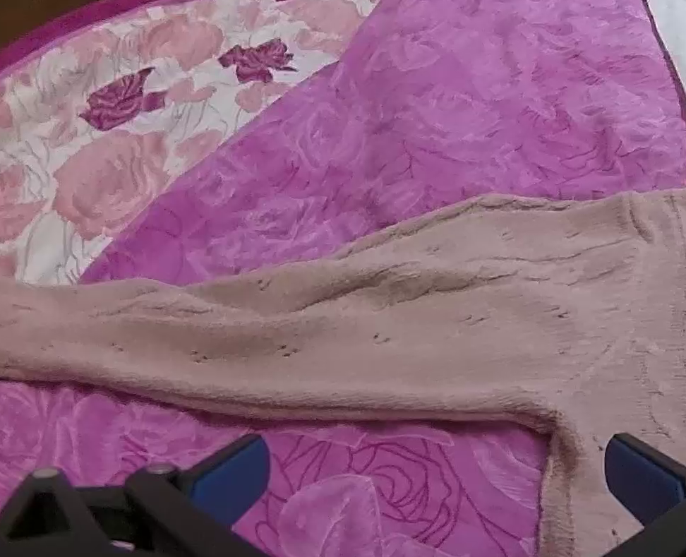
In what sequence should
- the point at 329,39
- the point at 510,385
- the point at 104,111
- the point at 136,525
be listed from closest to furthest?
the point at 136,525 → the point at 510,385 → the point at 104,111 → the point at 329,39

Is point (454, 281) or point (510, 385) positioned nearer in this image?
point (510, 385)

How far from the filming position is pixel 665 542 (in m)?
0.06

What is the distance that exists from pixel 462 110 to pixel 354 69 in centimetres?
16.0

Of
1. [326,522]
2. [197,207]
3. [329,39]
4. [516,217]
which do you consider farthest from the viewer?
[329,39]

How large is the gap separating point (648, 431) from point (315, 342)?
16.9 centimetres

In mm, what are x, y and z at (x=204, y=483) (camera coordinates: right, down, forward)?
(-31, 43, 104)

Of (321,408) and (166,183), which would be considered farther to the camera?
(166,183)

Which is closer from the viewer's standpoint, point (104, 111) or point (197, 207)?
point (197, 207)

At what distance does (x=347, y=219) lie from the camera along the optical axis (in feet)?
1.19

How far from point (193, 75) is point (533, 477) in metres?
0.51

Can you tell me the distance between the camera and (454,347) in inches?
9.87

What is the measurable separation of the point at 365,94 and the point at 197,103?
0.557 feet

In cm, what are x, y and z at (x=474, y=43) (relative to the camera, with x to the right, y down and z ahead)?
(13.6, -26.3, 52.8)

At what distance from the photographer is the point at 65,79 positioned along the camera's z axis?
46.4cm

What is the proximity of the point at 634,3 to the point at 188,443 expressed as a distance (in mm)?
824

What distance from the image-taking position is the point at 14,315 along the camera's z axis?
31.1 cm

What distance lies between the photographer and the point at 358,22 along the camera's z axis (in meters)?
0.67

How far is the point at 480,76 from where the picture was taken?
1.531ft

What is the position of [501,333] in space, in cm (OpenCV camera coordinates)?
(7.9, 2.7, 25.4)

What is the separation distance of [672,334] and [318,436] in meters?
0.19

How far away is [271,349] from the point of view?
270 mm

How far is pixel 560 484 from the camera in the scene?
7.42 inches
